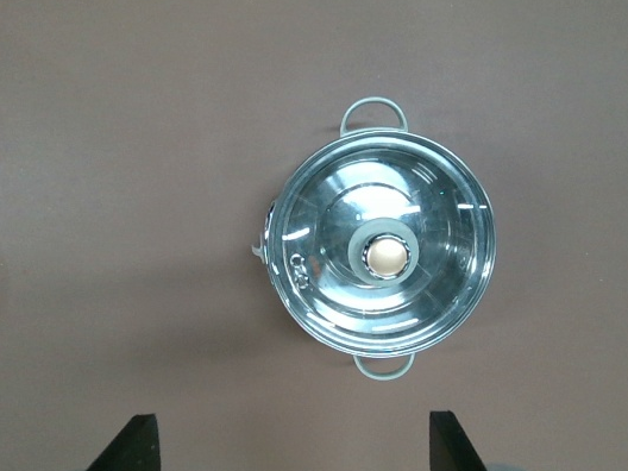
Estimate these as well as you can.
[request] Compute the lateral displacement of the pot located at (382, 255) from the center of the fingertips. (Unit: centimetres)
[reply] right by 7 cm
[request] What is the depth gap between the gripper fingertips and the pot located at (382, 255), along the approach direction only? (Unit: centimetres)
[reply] around 28 cm
